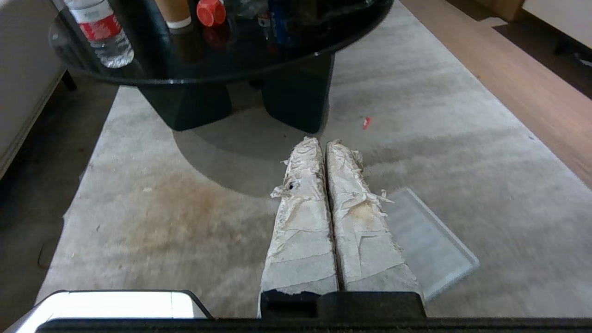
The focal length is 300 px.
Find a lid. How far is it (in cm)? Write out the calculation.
Location: (430, 240)
Endpoints: (392, 192), (454, 283)
Apparent size = √((454 - 392)² + (283 - 192)²) = 110 px
Real size ≈ 27.8 cm
Distance = focal length × real size / apparent size = 300 × 27.8 / 110 = 75.8 cm
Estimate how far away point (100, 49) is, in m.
0.572
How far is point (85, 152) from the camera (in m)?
1.081
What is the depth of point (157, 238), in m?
0.833
